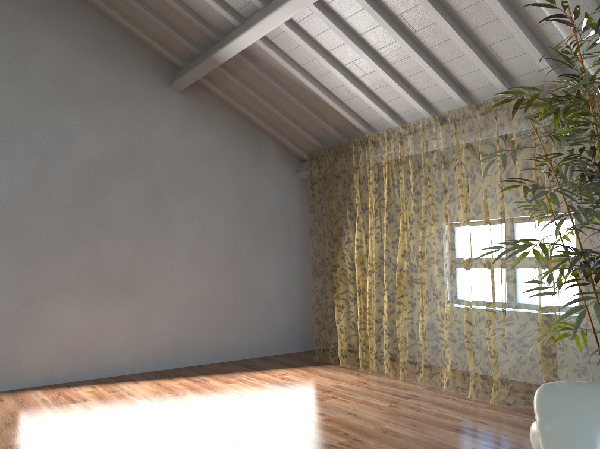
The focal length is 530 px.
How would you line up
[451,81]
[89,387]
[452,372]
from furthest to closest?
[452,372]
[89,387]
[451,81]

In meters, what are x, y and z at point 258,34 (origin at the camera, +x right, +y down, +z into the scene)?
(-0.37, -1.69, 4.67)

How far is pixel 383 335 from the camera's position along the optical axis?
14647 millimetres

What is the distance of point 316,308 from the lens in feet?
56.3

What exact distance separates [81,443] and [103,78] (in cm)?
383

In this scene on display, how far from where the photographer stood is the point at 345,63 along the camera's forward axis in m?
5.03

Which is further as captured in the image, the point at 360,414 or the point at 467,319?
the point at 467,319

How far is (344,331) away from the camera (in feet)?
78.5

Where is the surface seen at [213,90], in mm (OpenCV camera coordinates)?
(-1030, -1591, 6250)

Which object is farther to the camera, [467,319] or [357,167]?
[357,167]

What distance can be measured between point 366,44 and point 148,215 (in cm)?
300

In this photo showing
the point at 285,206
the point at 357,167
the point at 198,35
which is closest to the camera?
the point at 198,35

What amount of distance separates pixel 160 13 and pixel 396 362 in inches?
452

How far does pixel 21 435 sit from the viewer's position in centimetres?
368

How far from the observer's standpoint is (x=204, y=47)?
5.63 meters

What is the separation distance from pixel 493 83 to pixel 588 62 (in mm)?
1228

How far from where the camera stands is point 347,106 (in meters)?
5.66

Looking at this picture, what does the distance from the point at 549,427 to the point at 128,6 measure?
544cm

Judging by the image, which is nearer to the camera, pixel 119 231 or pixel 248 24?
pixel 248 24

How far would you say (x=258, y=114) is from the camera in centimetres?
653

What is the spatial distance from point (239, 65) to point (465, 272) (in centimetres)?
1516

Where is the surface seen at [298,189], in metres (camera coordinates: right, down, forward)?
(-0.02, -0.47, 7.16)

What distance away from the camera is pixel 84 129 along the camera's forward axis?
219 inches
